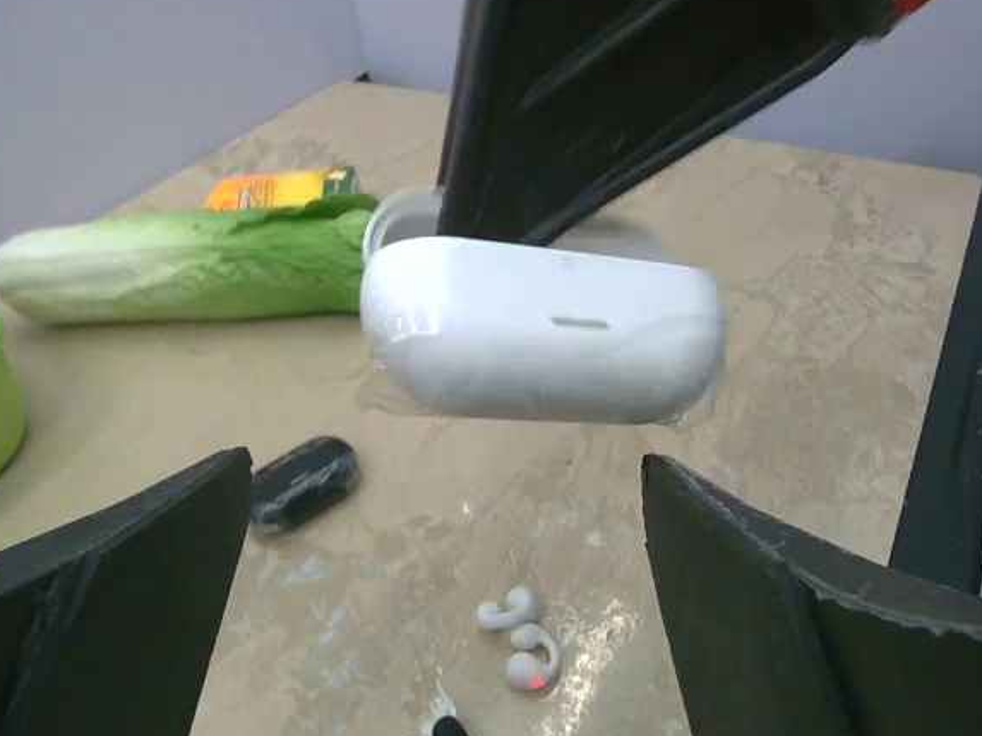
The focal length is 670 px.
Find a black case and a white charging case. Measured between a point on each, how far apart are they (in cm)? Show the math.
Black case: pixel (302, 482), depth ~ 34.9 cm
White charging case: pixel (542, 328), depth ~ 10.5 cm
Offset across the image ~ 12.3 cm
Depth offset = 34.9 - 10.5 = 24.4 cm
Total distance = sqrt(offset across the image**2 + depth offset**2) = sqrt(12.3**2 + 24.4**2) = 27.3 cm
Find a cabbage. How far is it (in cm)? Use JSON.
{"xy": [179, 265], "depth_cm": 45.1}
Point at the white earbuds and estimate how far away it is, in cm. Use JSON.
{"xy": [518, 633], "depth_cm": 29.0}
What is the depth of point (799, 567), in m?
0.09
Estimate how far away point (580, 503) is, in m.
0.35
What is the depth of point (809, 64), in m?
0.11
